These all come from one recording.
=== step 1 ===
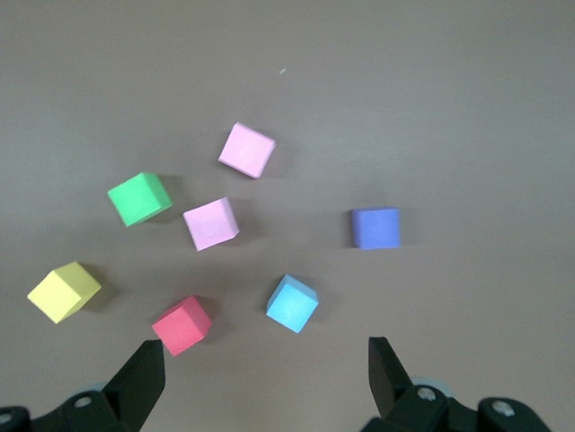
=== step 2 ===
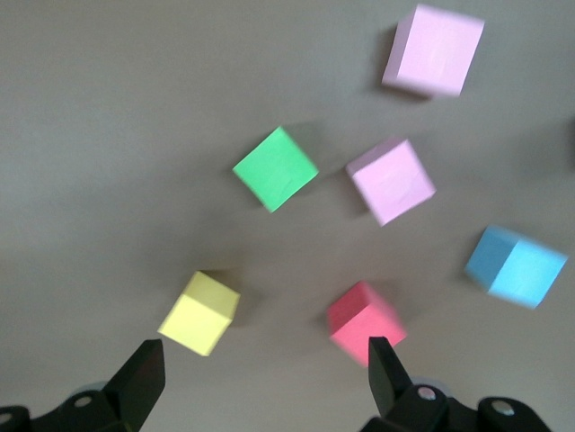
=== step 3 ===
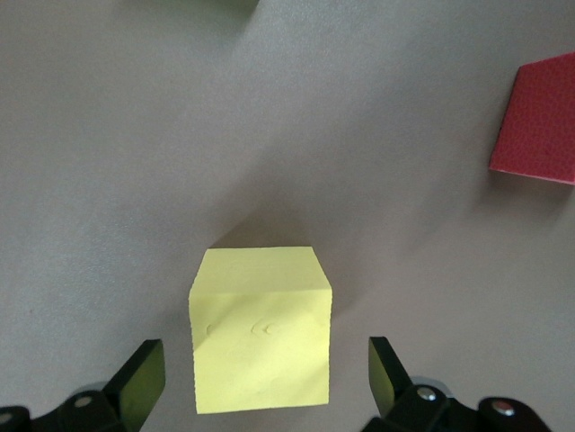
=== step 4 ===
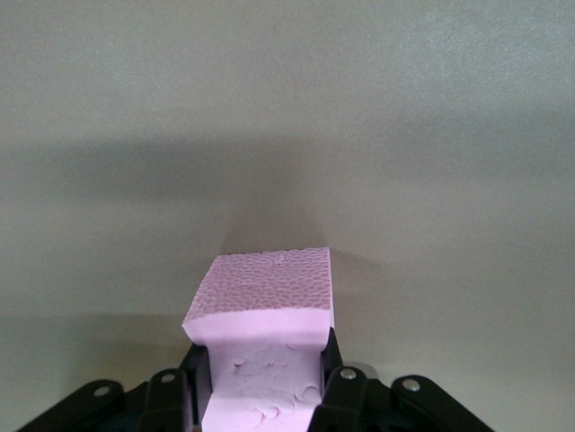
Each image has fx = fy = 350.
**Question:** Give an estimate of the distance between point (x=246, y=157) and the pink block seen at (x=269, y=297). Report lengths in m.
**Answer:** 0.071 m

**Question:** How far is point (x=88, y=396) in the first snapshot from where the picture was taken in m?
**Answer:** 0.103 m

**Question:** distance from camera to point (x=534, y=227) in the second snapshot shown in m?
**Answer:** 0.418 m

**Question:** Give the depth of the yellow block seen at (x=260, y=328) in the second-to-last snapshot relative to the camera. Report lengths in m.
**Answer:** 0.150 m

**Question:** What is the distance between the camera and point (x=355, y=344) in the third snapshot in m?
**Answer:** 0.226 m

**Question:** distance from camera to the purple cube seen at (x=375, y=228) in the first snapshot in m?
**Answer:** 0.530 m

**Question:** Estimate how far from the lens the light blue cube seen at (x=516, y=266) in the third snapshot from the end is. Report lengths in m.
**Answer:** 0.370 m

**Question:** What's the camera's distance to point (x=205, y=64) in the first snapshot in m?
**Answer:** 0.563 m

